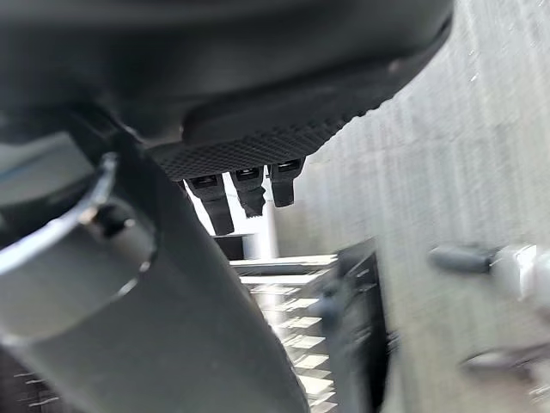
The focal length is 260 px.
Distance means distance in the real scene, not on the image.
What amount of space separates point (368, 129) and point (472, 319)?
0.469m

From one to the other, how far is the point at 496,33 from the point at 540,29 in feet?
0.241

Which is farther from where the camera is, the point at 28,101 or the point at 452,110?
the point at 452,110

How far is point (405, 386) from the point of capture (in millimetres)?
583

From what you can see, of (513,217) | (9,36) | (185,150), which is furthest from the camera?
(513,217)

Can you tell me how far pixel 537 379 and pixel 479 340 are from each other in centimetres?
10.8

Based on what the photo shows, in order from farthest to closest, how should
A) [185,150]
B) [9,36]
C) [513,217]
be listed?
[513,217]
[185,150]
[9,36]

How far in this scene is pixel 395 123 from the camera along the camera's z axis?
603 millimetres

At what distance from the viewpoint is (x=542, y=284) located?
0.471 metres

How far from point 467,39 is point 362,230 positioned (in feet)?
1.501

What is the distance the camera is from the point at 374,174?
62.5 cm

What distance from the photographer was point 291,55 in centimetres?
5.6

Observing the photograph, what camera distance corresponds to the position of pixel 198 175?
0.093 metres

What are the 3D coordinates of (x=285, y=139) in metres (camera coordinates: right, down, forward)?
(0.004, -0.024, 0.084)

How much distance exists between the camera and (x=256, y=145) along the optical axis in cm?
8.3

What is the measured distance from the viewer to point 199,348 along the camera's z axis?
2.60 inches

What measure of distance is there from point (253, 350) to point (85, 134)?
2.81 inches

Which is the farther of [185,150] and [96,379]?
[185,150]

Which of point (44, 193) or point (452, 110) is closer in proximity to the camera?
point (44, 193)

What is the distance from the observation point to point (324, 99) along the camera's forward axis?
68 millimetres

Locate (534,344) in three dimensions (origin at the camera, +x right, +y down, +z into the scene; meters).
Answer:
(0.489, 0.243, 0.475)

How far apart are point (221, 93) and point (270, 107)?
0.53 inches

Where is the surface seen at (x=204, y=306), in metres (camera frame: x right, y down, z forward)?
(-0.018, 0.023, 0.066)
